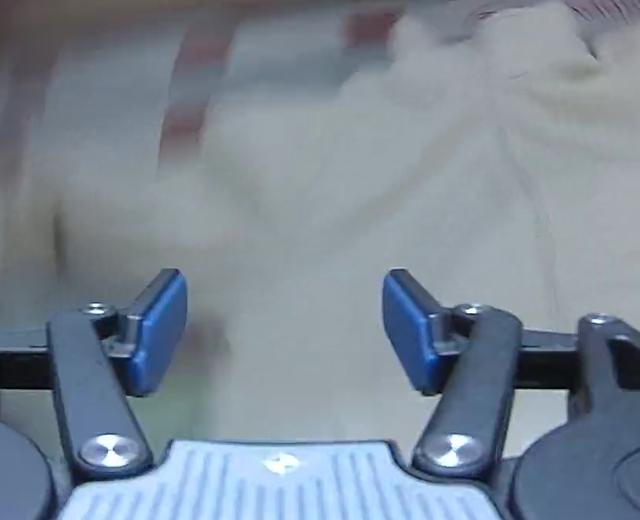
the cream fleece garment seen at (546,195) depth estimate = 49.8 cm.
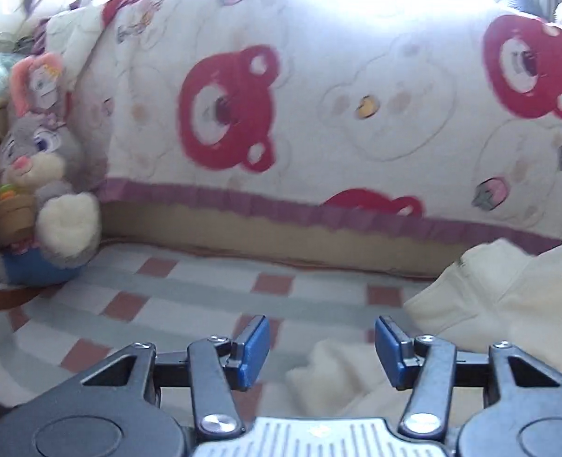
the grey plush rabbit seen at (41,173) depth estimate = 52.6 cm.
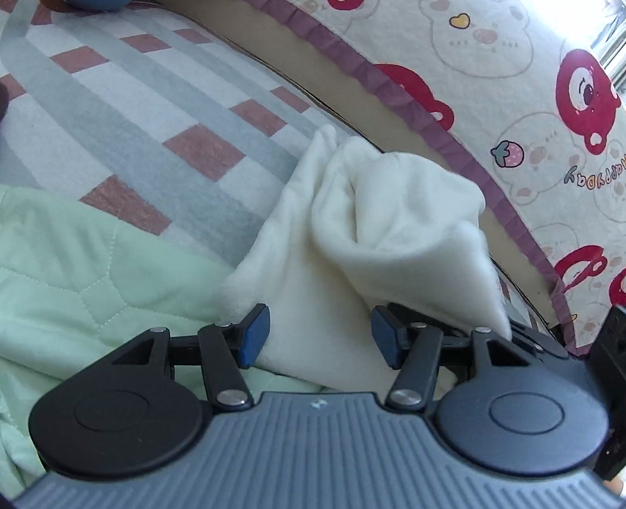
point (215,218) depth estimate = 24.2 cm.
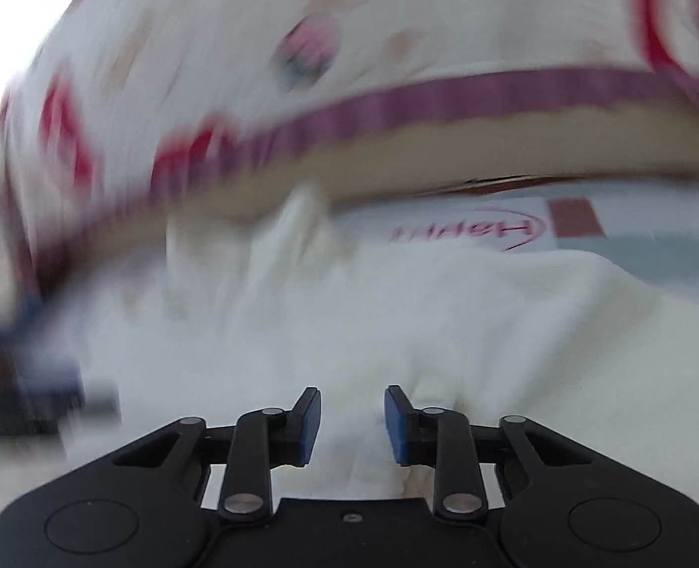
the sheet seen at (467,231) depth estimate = 31.4 cm.
